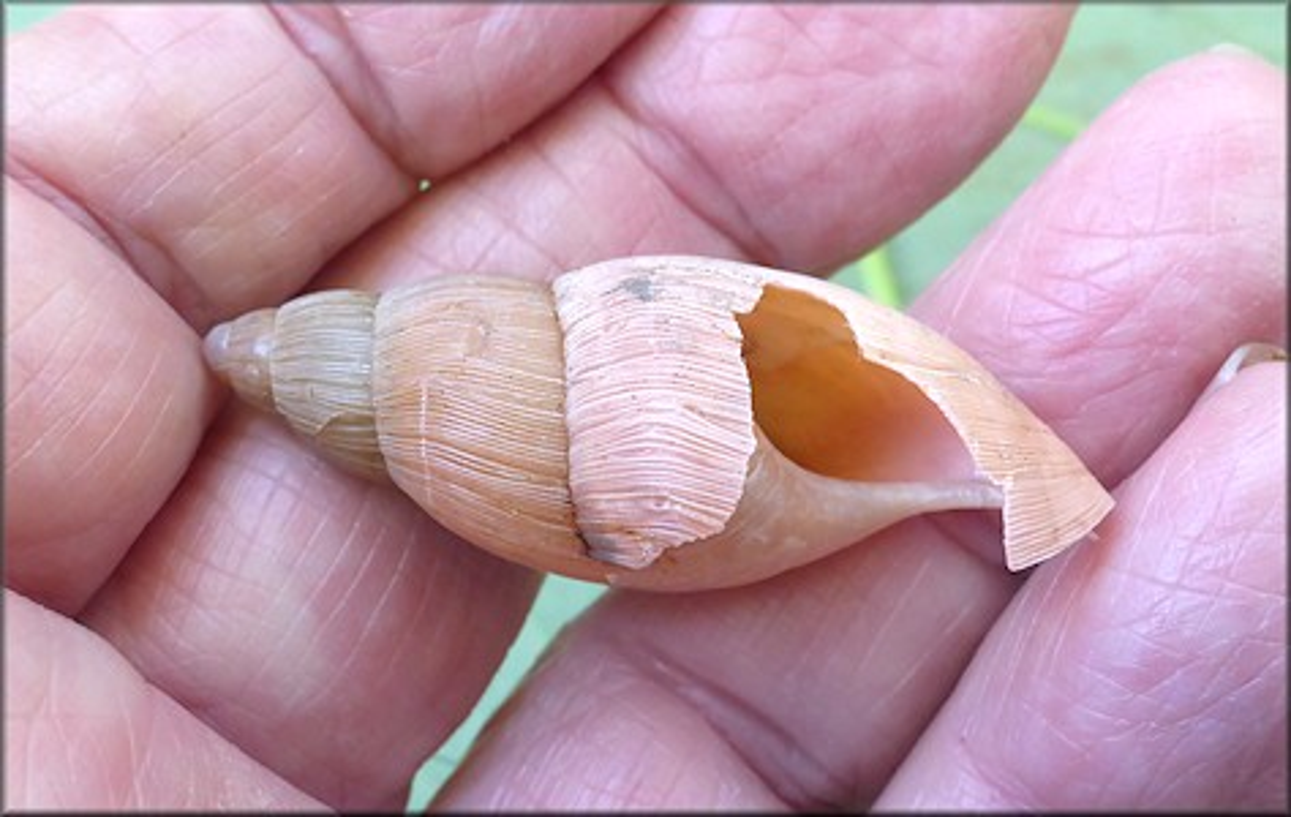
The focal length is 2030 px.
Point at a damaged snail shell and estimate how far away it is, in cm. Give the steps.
Pixel: (655, 420)
Opposite edges: (213, 363), (1104, 494)
Apparent size = √((1104 − 213)² + (494 − 363)²) = 901 px
Actual size ≈ 5.5 cm
Depth = focal length × actual size ÷ apparent size = 2030 × 5.5 ÷ 901 = 12.4 cm
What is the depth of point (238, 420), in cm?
13.3
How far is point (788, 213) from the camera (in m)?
0.145
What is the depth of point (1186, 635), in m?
0.122
